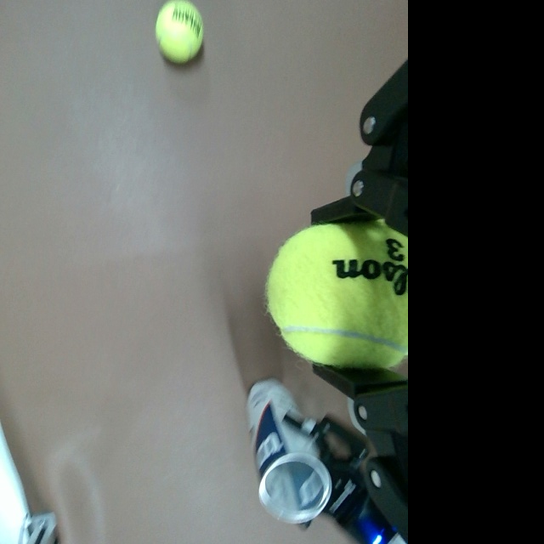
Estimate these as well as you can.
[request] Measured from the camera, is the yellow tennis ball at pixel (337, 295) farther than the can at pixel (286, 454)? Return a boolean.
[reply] False
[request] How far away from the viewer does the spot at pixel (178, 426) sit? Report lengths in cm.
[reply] 56.5 cm.
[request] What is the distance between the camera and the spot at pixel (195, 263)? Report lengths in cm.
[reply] 54.0 cm.
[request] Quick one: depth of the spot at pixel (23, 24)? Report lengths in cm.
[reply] 47.6 cm.
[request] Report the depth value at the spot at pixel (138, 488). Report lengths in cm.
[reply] 56.9 cm.
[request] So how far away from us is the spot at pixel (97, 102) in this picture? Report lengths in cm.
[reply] 49.9 cm.
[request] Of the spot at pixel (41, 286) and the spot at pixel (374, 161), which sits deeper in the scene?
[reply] The spot at pixel (41, 286).
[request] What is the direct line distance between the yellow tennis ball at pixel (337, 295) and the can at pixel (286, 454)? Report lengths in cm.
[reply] 30.9 cm.
